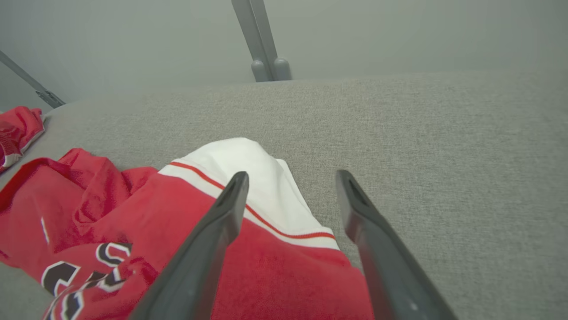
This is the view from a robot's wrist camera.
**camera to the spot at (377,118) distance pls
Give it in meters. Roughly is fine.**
0.22 meters

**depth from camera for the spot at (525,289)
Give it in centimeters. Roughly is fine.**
12 centimeters

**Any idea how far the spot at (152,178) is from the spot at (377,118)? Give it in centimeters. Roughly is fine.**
21 centimeters

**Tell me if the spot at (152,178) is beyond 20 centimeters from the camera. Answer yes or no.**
no

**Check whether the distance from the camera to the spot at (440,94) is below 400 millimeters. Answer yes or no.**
yes

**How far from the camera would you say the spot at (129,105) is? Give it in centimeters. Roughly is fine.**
36 centimeters

